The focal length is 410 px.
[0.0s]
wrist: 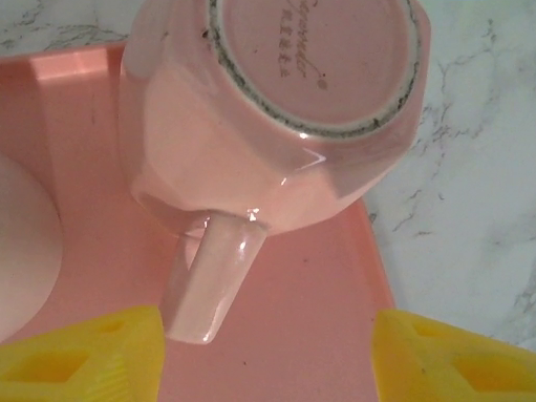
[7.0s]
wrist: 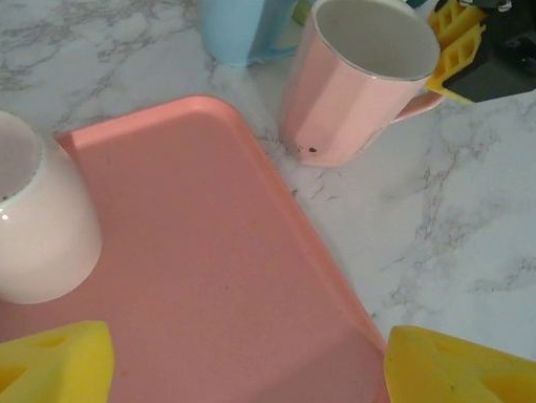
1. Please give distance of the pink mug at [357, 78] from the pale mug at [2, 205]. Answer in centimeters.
19.1
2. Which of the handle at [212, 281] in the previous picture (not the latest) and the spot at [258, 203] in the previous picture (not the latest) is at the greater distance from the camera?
handle at [212, 281] in the previous picture (not the latest)
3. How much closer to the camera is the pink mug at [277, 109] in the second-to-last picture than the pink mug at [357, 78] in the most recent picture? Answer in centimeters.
16.3
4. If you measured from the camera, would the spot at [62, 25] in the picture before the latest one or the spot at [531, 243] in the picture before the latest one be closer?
spot at [62, 25] in the picture before the latest one
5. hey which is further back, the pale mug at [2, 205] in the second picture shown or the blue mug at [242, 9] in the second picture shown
blue mug
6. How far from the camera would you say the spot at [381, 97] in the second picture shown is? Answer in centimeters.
24.9
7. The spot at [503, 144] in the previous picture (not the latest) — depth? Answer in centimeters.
24.8
